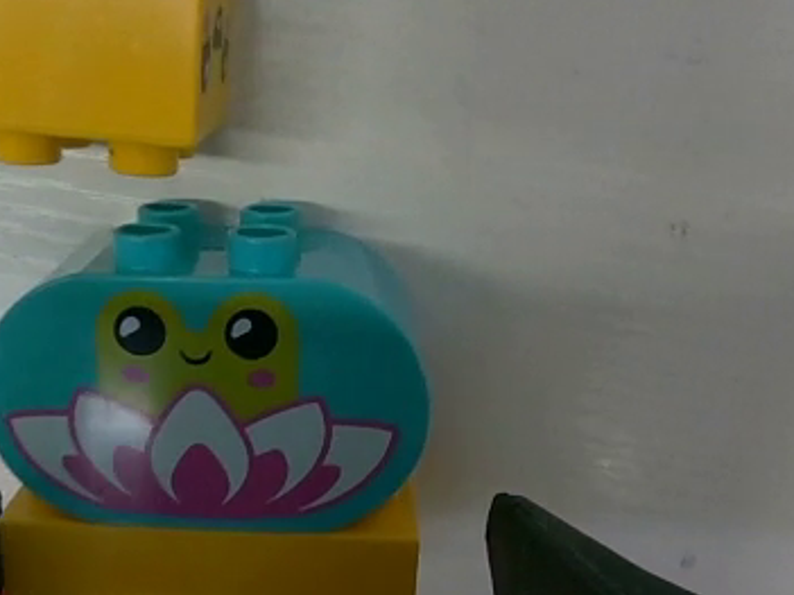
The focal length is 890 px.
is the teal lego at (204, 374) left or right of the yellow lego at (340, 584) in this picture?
left

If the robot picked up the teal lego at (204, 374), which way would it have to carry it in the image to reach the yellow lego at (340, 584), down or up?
down

